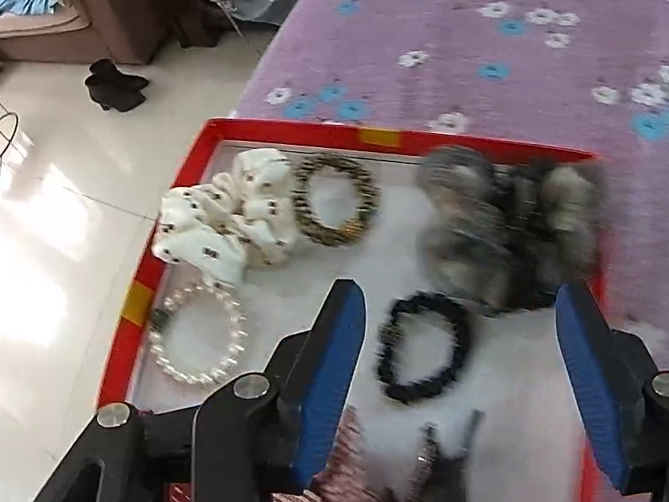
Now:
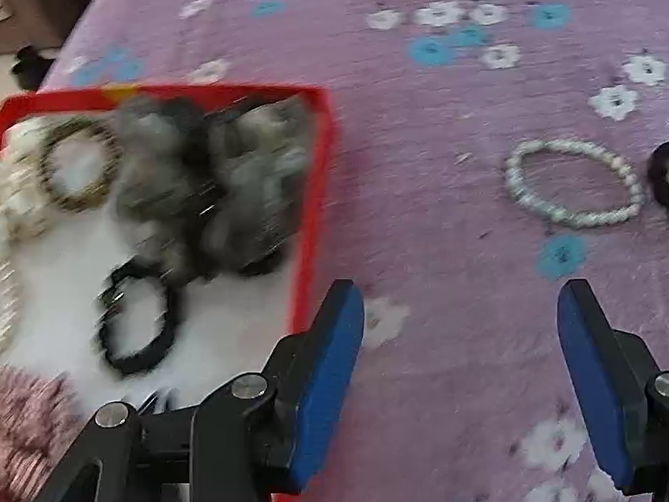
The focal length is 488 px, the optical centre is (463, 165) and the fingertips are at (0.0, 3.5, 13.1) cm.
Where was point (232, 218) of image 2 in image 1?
[564, 260]
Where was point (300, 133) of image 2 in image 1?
[597, 191]
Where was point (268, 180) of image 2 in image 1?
[588, 229]
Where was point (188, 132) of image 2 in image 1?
[493, 182]
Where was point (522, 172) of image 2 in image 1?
out of view
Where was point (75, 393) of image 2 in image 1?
[362, 424]
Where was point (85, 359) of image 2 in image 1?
[363, 389]
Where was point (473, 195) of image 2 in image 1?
out of view
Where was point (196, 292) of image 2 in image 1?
[483, 324]
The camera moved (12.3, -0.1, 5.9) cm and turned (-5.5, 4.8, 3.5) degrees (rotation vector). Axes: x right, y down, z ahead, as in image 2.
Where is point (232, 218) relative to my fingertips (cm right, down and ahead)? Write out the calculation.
Same point in image 1: (564, 260)
Lens distortion: too large to triangulate
Depth by eye ≈ 17.5 cm
Right of the camera ≈ -9.0 cm
Down from the camera ≈ 2.0 cm
From the fingertips = (right, down, depth) − fingertips = (-9.0, 2.0, 17.5) − (0.0, 3.5, 13.1) = (-9.0, -1.5, 4.4) cm
Is that point where the fingertips would close? no
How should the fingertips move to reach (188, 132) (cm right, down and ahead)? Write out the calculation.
Same point in image 1: (493, 182)
Lens distortion: too large to triangulate
Depth by eye ≈ 19.7 cm
Right of the camera ≈ -12.5 cm
Down from the camera ≈ -1.5 cm
From the fingertips = (right, down, depth) − fingertips = (-12.5, -1.5, 19.7) − (0.0, 3.5, 13.1) = (-12.5, -5.0, 6.6) cm
Is that point where the fingertips would close? no
